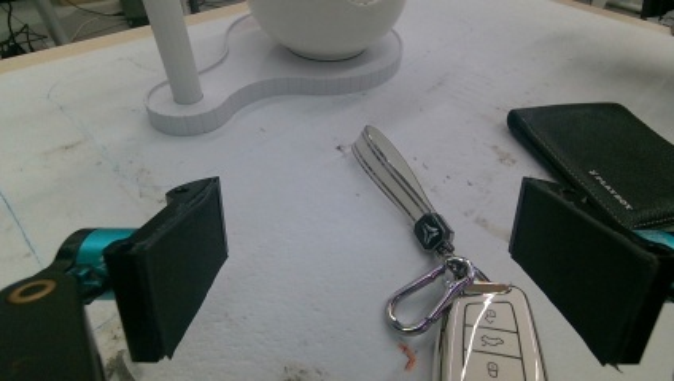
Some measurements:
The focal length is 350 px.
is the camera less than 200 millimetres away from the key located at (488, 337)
yes
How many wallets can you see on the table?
Just one
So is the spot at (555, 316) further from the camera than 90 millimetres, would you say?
yes
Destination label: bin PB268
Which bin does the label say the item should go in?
The label says it should go in bin PB268.
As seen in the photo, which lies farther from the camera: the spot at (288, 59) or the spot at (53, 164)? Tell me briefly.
The spot at (288, 59) is more distant.
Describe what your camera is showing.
Between and beyond two black gripper fingers, a worn white tabletop holds a car key fob with a strap, a dark wallet, and a white bowl beside a white post on a curvy base.
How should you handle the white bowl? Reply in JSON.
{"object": "white bowl", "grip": "gentle but secure, on the rim", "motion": "lift slowly and keep it level", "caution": "avoid knocking the post beside it"}
